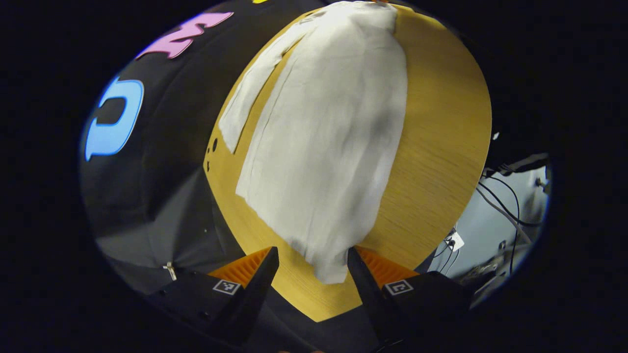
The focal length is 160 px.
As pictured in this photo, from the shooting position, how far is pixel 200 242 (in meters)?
0.488

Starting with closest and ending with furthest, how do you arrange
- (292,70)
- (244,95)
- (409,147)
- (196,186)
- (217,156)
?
(409,147) < (292,70) < (244,95) < (217,156) < (196,186)

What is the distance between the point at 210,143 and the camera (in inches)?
20.61

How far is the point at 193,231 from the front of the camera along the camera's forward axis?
486 millimetres

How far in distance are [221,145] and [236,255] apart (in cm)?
53.5

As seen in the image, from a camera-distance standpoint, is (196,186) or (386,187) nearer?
(386,187)

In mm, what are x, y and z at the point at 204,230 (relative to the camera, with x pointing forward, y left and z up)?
(523, 467, -244)

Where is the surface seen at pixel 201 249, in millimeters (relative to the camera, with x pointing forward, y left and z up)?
(478, 471, -333)

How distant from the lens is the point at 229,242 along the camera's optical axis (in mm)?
584

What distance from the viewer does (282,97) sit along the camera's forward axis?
24.3 centimetres

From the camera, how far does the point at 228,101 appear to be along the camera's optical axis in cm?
47.3

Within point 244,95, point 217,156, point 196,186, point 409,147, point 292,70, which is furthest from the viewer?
point 196,186

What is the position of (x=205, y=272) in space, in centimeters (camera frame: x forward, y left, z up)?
(41.9, 44.3, -43.1)

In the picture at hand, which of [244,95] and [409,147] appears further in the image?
[244,95]

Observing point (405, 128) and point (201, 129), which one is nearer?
point (405, 128)

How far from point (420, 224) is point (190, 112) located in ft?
2.309

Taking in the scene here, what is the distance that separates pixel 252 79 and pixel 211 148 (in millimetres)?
340

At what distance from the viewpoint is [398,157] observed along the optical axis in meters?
0.123

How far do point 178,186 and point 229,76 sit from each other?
0.557m

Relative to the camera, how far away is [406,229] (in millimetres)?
113

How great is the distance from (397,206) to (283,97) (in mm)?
263

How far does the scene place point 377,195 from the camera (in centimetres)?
13.4

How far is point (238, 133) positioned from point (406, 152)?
38.3 cm
